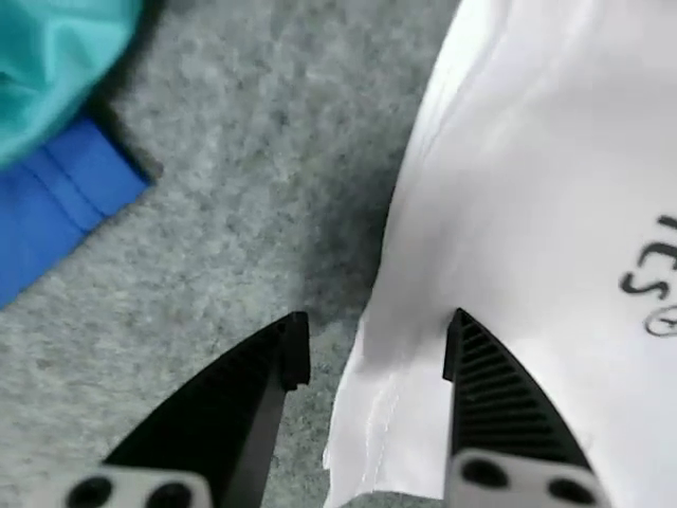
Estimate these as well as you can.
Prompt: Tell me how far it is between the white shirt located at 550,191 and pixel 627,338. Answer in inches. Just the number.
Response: 2.0

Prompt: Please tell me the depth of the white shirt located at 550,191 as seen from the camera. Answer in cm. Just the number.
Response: 10.6

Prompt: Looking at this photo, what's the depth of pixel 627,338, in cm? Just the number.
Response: 12.7

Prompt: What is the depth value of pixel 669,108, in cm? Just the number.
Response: 9.5

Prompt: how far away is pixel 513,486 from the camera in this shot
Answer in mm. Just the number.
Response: 72

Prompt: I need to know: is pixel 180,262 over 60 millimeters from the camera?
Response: Yes.

